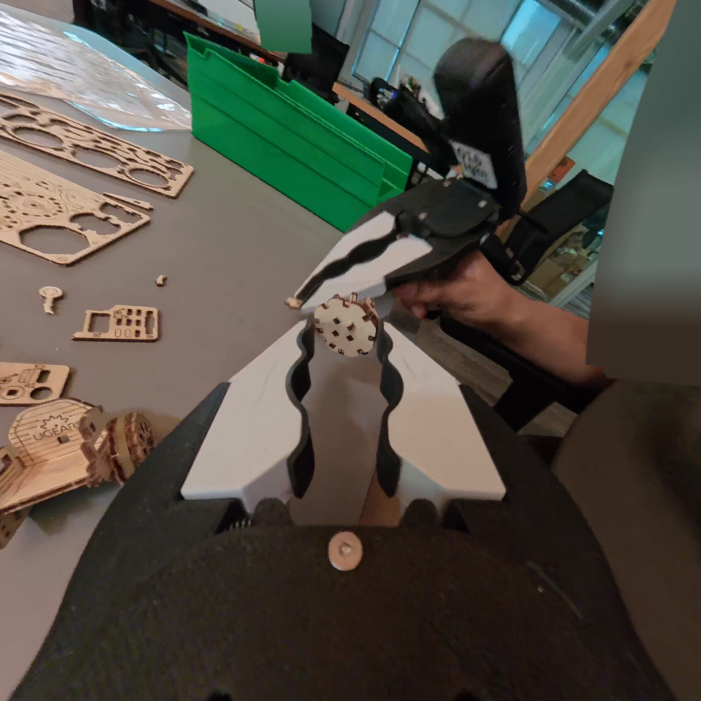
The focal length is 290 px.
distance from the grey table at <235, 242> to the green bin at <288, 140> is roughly 18.3 cm
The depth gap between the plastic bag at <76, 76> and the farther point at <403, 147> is 103.7 cm.
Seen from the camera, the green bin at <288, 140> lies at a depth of 36.9 cm.
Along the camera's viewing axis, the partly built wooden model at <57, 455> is 11.6 cm out.
